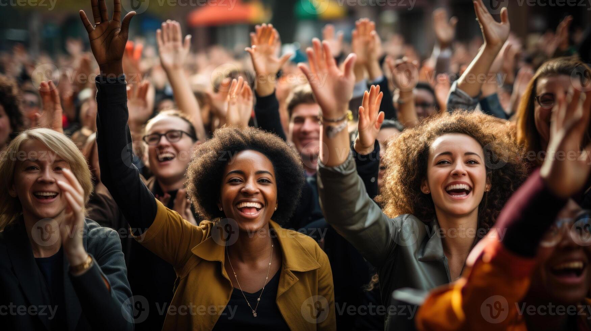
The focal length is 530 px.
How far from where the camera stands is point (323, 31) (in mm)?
6359

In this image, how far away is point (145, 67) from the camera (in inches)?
391

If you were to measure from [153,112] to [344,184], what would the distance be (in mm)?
4738

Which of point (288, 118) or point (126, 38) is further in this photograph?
point (288, 118)

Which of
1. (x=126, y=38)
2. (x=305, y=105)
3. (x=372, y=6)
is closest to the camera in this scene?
(x=126, y=38)

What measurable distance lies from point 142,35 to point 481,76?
26.0m

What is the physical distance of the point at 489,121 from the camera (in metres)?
2.92

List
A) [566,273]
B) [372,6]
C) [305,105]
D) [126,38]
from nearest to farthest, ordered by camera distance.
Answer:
[566,273] → [126,38] → [305,105] → [372,6]

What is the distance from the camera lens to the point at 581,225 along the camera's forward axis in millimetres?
2016

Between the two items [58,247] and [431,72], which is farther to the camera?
[431,72]

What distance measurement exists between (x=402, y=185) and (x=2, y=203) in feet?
6.44

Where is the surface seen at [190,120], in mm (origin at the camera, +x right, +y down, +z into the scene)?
(-801, -340, 4039)

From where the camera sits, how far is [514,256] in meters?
1.56

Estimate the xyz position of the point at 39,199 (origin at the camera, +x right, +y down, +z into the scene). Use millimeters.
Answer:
(-1187, 157, 2461)

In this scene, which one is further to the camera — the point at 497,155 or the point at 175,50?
the point at 175,50

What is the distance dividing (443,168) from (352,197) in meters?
0.64

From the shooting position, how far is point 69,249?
2.02m

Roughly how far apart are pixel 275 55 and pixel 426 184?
81.8 inches

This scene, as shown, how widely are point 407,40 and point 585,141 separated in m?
22.5

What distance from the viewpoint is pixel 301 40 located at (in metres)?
22.6

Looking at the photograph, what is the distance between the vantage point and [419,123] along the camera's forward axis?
3.03m

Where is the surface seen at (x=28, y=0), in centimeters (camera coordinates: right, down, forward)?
(-1055, -650, 2098)

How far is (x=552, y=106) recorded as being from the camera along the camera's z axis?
3127 millimetres
